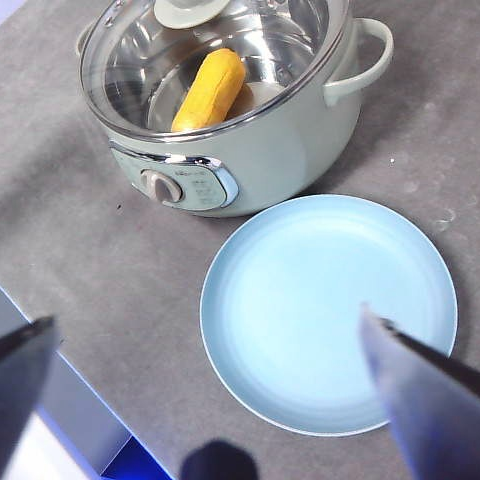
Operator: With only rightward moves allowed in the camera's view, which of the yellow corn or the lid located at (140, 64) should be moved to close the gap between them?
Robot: The lid.
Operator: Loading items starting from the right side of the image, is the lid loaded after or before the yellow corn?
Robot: After.
